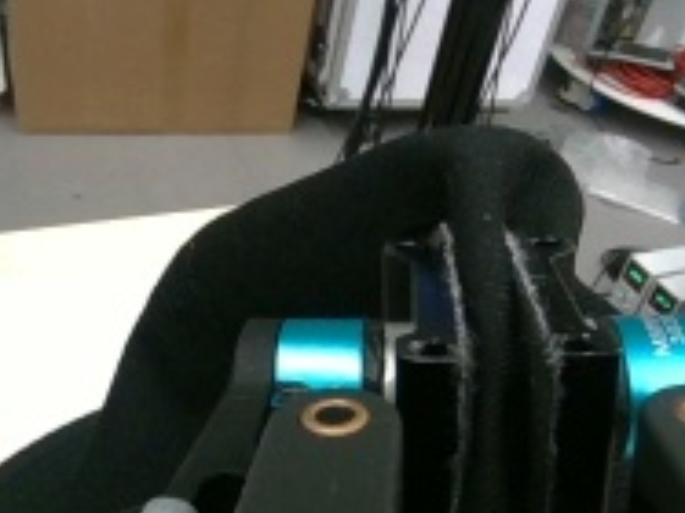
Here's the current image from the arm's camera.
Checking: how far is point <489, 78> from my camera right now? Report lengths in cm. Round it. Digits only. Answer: 154
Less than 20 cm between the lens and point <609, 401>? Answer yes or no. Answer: yes
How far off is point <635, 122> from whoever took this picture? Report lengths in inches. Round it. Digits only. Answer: 114
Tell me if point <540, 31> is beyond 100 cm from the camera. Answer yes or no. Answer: yes
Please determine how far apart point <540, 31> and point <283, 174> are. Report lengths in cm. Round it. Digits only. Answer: 97
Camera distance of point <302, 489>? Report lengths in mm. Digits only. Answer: 61
